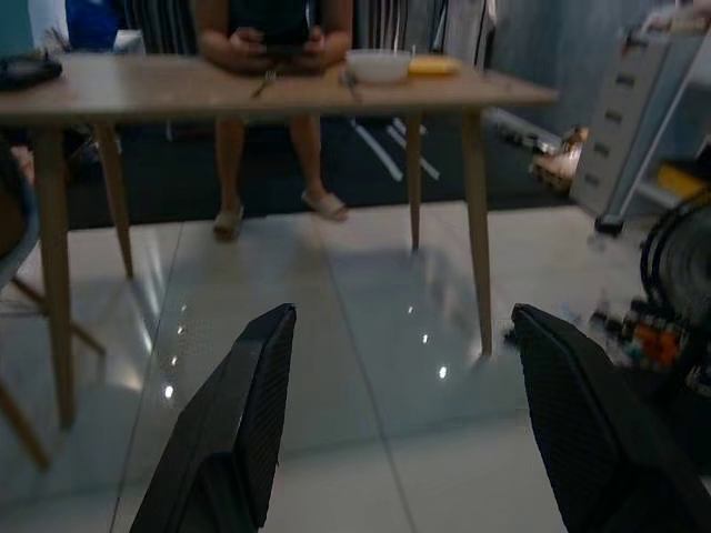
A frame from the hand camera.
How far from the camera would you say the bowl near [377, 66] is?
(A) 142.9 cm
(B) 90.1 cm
B
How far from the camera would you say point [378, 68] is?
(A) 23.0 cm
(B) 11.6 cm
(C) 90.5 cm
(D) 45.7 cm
C
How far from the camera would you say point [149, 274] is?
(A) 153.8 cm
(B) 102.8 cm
A
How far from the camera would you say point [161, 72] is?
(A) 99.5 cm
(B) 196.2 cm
A
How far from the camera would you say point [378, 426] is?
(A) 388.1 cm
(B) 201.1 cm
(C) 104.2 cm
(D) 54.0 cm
C
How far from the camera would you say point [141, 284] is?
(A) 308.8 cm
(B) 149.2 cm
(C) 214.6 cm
B
